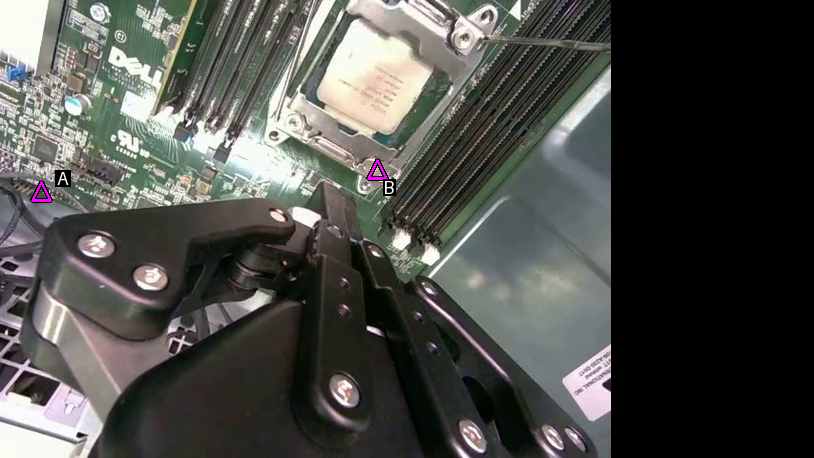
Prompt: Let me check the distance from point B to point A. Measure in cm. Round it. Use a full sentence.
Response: Measured in 3D, the distance from point B to point A is 19 cm.

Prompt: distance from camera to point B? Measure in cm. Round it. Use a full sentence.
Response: The estimated depth of point B from the camera is 20 cm.

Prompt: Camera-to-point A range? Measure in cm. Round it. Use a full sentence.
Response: In this image, the depth of point A is roughly 21 cm.

